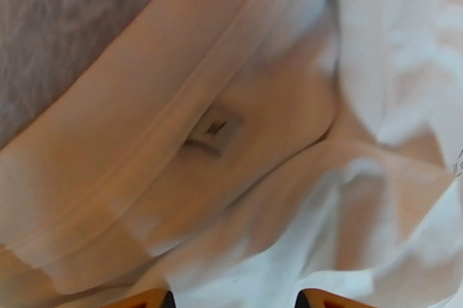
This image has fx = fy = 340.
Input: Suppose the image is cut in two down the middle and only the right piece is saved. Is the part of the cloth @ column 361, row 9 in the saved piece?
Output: yes
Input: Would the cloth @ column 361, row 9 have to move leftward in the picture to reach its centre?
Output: yes
